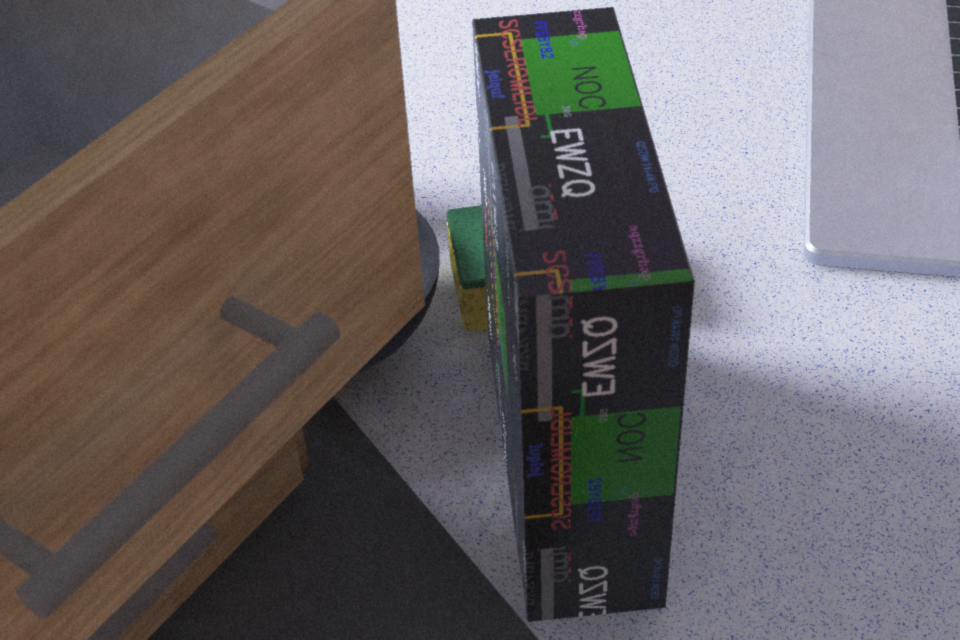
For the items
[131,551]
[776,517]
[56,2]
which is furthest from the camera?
[776,517]

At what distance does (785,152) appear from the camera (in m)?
0.876

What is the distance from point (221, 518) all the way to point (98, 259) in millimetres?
285

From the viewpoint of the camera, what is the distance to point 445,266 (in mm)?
815

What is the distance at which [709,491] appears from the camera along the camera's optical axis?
2.275 feet

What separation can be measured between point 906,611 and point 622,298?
238mm

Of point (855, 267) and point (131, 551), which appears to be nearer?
point (131, 551)

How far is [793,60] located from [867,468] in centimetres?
34.4

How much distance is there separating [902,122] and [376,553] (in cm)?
43.1

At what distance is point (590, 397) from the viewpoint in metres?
0.542

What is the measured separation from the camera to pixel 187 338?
0.424 m

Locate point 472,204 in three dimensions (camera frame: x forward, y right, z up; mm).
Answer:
(853, -4, 69)

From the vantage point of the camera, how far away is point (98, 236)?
37.5cm

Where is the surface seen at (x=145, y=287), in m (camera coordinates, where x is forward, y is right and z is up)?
(0.399, -0.093, 0.009)

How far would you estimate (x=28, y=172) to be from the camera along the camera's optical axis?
605 mm

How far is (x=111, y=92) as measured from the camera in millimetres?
559

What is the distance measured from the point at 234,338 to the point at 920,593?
1.185ft

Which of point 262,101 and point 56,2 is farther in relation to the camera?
point 56,2

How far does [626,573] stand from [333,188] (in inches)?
9.91

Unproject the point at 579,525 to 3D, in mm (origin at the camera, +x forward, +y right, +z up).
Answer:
(598, 41, -85)

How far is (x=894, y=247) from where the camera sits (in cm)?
79.4

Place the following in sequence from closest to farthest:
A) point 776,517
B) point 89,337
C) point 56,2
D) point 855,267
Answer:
point 89,337 < point 56,2 < point 776,517 < point 855,267
